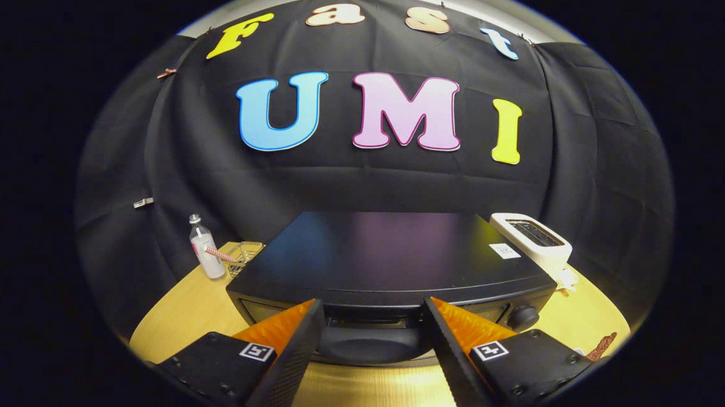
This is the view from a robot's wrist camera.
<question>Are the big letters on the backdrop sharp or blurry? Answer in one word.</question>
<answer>Sharp</answer>
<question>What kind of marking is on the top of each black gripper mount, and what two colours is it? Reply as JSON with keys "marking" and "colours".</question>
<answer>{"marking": "square fiducial tag", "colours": ["black", "white"]}</answer>
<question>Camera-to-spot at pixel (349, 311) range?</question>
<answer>5.4 inches.</answer>
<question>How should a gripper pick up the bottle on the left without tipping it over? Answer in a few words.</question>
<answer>Grip its sides gently, keep it upright</answer>
